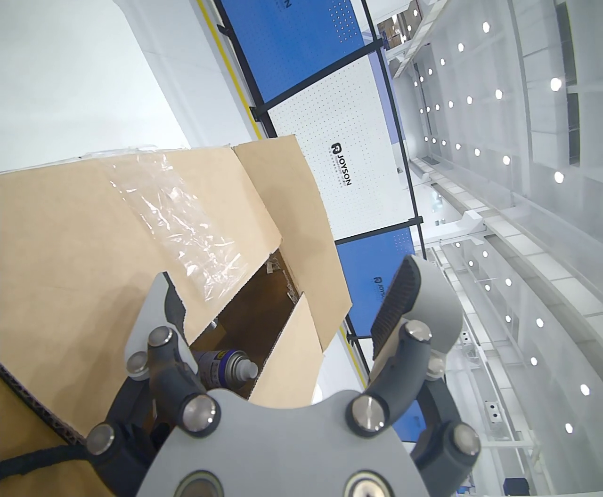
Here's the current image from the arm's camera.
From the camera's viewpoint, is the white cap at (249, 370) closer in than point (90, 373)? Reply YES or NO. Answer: NO
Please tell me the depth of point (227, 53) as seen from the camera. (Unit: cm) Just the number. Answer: 193.8
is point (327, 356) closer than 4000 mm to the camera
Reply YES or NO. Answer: YES
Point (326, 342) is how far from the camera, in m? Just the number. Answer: 0.356
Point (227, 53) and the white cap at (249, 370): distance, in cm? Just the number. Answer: 260.7
